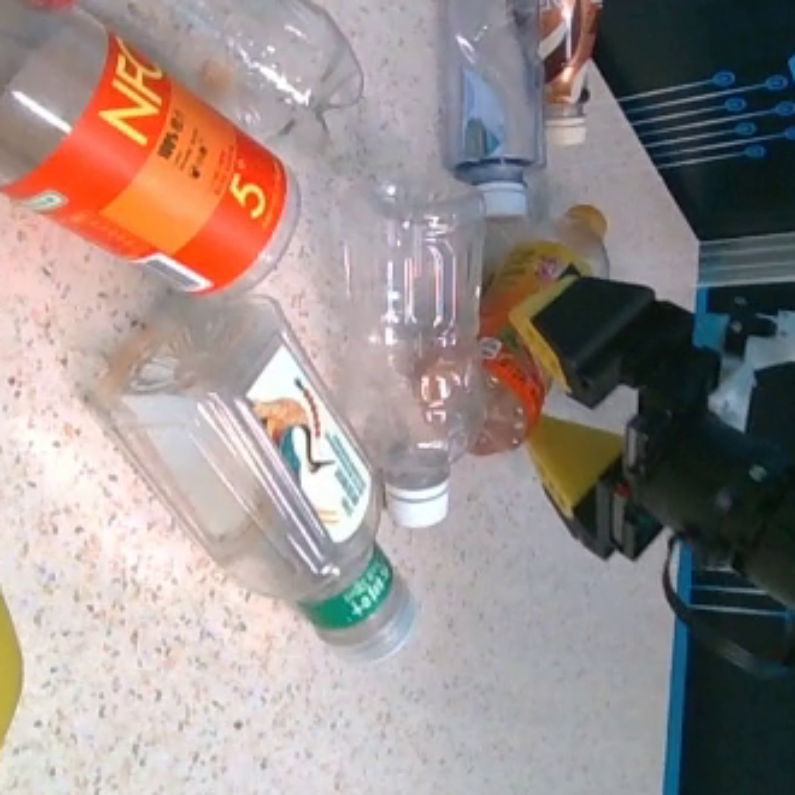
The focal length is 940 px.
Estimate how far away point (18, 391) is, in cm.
29.2
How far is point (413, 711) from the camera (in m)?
0.466
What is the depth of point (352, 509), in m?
0.342
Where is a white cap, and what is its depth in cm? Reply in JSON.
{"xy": [504, 198], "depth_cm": 51.7}
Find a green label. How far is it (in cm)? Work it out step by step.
Position in the image: (364, 593)
Edge pixels: (317, 625), (391, 567)
Apparent size = √((391 - 317)² + (625 - 567)²) = 94 px
True size ≈ 3.5 cm
Depth = focal length · true size / apparent size = 940 · 3.5 / 94 = 35.0 cm
